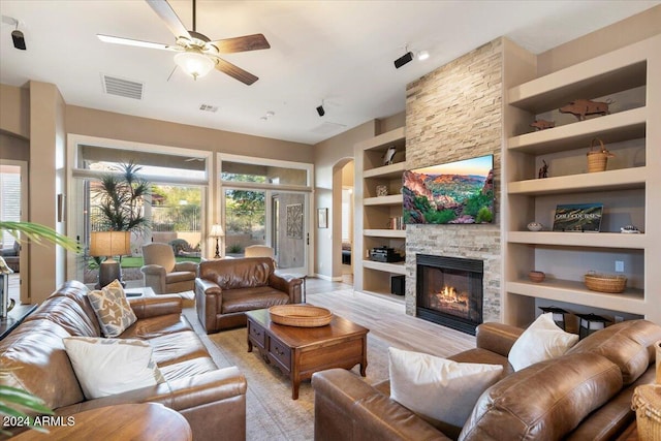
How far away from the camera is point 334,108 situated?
19.1 ft

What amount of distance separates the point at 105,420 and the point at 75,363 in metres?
0.50

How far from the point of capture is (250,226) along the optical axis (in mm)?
7559

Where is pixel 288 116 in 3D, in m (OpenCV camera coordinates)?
(-0.80, -2.00, 6.18)

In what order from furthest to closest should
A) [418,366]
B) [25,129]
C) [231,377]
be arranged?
[25,129] → [231,377] → [418,366]

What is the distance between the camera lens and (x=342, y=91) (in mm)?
5043

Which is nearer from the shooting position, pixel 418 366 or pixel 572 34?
pixel 418 366

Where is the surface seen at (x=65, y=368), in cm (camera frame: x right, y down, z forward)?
(-119, 67, 145)

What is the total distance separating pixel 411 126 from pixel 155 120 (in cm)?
492

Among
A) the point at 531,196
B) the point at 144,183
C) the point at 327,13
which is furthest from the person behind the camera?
the point at 144,183

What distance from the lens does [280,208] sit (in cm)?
798

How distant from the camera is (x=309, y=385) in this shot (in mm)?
2701

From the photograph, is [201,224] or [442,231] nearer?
[442,231]

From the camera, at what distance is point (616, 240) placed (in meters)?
2.97

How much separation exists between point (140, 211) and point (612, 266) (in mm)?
7189

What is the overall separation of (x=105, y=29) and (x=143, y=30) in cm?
39

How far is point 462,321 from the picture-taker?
4.11 m

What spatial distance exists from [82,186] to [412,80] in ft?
19.4

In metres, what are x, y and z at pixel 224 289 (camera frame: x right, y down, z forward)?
(-1.43, 0.94, 4.37)

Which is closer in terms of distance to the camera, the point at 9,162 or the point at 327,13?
the point at 327,13

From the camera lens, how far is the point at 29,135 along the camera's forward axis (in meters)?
4.86

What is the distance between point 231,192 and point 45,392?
619cm

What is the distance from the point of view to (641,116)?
2.84 meters
